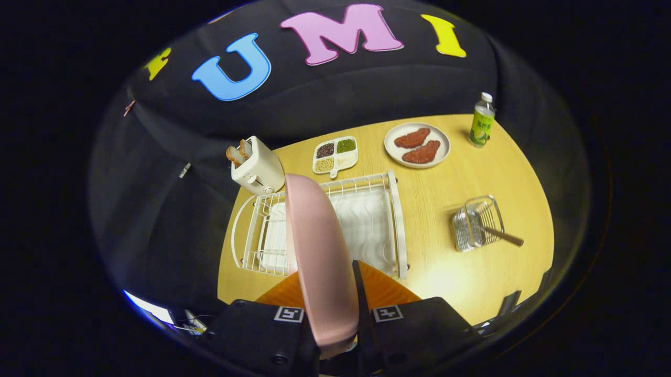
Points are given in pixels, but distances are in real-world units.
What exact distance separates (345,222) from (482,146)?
1.637ft

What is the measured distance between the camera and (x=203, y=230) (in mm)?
707

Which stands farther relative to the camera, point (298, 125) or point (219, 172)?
point (219, 172)

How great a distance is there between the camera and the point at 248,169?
0.443 m

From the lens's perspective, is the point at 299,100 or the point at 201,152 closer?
the point at 299,100

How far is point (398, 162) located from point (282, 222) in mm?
388

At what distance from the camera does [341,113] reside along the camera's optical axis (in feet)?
1.972

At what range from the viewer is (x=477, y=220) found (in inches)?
11.24

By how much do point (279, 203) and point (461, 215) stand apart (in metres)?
0.501

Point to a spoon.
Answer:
[500, 234]

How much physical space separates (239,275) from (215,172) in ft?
2.227

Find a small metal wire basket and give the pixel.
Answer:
(477, 222)

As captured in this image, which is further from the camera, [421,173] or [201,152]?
[201,152]

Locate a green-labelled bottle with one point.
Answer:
(481, 121)

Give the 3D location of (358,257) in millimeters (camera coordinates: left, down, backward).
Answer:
(-41, 159, -355)

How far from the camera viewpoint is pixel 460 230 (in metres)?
0.285

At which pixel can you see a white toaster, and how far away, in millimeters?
(257,167), 454 millimeters

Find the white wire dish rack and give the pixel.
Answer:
(397, 220)

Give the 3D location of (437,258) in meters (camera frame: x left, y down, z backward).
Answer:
(-0.207, 0.153, -0.297)

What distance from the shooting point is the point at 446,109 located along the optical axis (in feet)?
1.758

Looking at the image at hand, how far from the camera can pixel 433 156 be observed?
41.7 centimetres

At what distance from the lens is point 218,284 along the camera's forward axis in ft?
1.466

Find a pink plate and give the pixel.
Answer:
[318,251]
